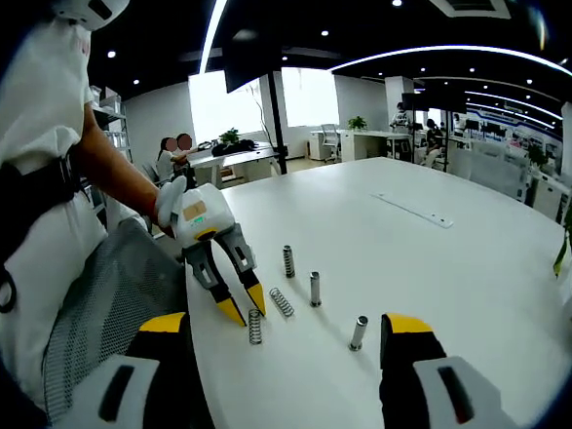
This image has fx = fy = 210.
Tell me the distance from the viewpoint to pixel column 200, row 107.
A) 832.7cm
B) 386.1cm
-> B
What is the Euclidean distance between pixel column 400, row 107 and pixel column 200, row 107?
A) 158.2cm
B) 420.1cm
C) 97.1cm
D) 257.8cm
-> B
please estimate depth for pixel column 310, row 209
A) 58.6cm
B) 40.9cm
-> A
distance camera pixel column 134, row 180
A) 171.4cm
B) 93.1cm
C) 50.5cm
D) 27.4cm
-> D
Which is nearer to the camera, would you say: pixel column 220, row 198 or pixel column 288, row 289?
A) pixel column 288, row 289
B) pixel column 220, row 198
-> B
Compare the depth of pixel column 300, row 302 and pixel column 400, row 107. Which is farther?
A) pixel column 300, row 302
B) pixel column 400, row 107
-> B
